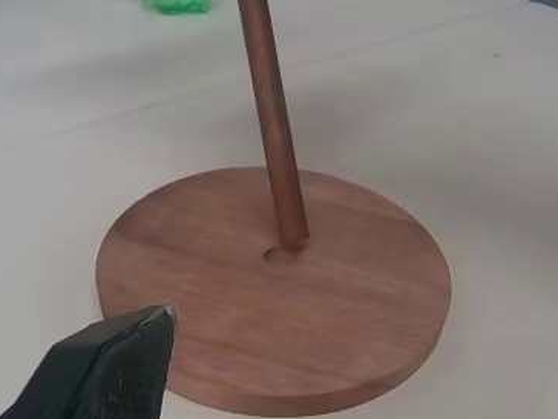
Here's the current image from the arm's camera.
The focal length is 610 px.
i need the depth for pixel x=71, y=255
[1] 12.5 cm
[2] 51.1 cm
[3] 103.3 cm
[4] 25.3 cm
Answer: 4
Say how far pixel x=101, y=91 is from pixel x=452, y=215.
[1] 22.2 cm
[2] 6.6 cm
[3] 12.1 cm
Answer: 1
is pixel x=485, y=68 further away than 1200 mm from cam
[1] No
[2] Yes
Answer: 1
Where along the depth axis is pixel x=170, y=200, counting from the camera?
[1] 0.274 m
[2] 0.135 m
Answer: 1
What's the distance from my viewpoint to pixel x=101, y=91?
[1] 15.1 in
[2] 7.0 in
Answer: 1
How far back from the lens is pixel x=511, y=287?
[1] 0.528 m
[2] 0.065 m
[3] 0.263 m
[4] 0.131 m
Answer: 3
